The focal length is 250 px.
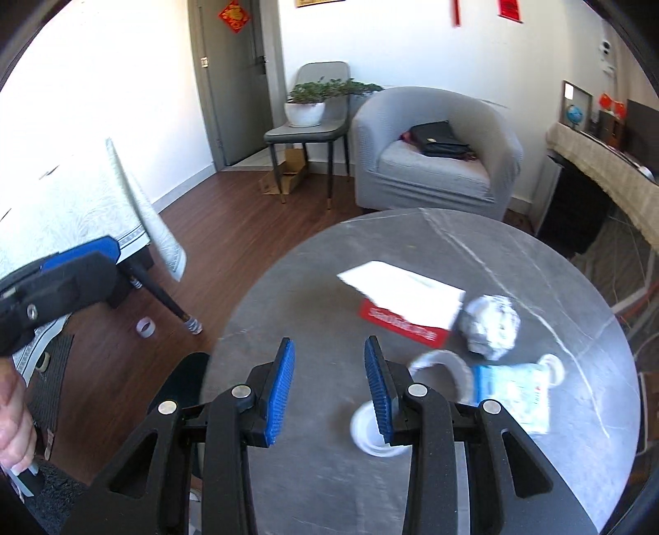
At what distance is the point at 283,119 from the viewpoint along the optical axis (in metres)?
2.361

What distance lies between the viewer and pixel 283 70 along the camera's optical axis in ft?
4.079

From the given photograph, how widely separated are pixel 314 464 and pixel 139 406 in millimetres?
858

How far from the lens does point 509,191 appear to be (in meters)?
0.761

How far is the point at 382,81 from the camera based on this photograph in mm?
1122

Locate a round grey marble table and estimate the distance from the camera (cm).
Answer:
(536, 255), 25.6 cm

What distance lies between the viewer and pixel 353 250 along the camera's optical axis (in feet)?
0.910

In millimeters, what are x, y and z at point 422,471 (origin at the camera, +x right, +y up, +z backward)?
(22, -47, -44)

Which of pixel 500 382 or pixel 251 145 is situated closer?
pixel 500 382

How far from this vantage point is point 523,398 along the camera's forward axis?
124 millimetres

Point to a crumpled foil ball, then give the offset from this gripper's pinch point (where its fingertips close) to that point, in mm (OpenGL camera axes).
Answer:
(490, 325), offset (119, 1, -29)

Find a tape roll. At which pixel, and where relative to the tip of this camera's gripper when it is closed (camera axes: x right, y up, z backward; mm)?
(146,327), offset (-730, -164, -677)

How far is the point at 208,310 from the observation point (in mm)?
894

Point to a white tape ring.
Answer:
(444,360)

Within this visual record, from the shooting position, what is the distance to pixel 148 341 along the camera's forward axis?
0.790 meters

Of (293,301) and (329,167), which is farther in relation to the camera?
(329,167)

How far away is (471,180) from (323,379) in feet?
3.167

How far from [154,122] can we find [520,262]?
218.4 centimetres

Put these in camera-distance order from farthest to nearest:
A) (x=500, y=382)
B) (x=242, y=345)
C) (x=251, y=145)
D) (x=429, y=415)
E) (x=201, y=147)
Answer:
(x=251, y=145)
(x=201, y=147)
(x=242, y=345)
(x=500, y=382)
(x=429, y=415)

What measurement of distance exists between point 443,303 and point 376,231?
15.6 cm

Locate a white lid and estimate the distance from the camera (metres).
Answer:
[365,432], 0.142 metres

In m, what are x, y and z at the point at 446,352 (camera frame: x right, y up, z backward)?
(0.090, -0.057, -0.173)
